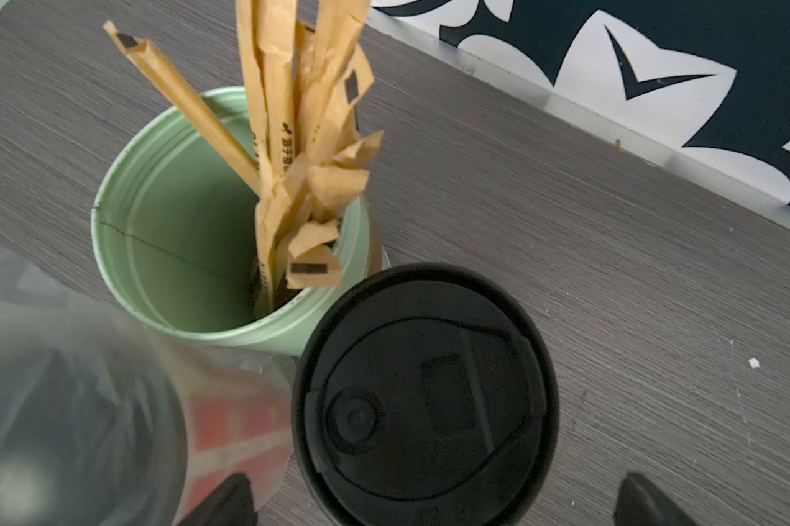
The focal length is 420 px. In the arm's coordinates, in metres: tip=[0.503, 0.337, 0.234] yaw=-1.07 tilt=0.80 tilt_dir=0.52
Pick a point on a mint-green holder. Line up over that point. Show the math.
Mint-green holder: at (158, 240)
Going straight down, the gripper lands at: (446, 477)
Gap right in the picture ≈ -0.139 m
Gap up in the picture ≈ 0.088 m
Picture right, in the arm's axes = (cos(yaw), sin(yaw)) = (cos(-1.07), sin(-1.07)) = (0.480, -0.877)
Picture up, in the arm's axes = (-sin(yaw), cos(yaw)) = (0.877, 0.480)
Move = gap right × picture right + gap up × picture up = -0.139 × (0.480, -0.877) + 0.088 × (0.877, 0.480) = (0.010, 0.164) m
New position = tip + move = (0.503, 0.337) + (0.010, 0.164) = (0.513, 0.501) m
Length of the move = √(0.010² + 0.164²) = 0.164 m
Lined up already (within 0.02 m)? 0.164 ≥ 0.02, so no
